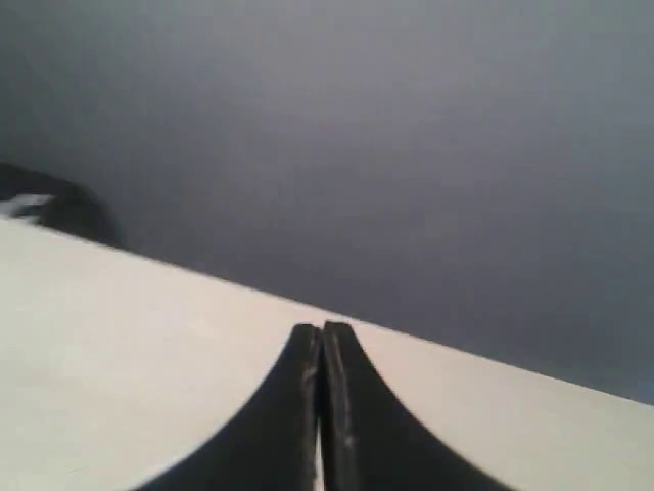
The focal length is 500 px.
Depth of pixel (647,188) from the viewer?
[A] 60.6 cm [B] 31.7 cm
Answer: A
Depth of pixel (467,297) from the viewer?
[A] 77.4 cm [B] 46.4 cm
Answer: A
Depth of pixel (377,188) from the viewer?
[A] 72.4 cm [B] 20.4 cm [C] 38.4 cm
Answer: A
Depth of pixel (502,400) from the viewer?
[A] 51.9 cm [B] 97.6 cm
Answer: A
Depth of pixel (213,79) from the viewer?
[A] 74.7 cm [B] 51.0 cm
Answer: A
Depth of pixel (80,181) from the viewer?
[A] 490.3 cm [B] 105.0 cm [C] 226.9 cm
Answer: B
